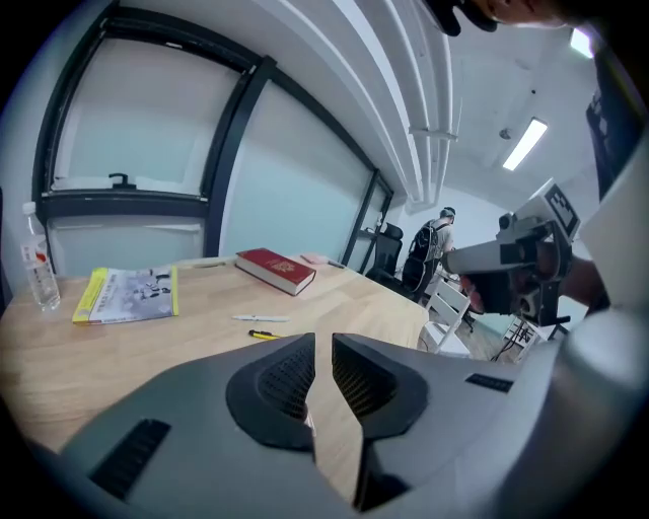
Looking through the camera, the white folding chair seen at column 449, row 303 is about 90 centimetres away.
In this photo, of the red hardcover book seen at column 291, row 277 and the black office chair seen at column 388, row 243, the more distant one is the black office chair.
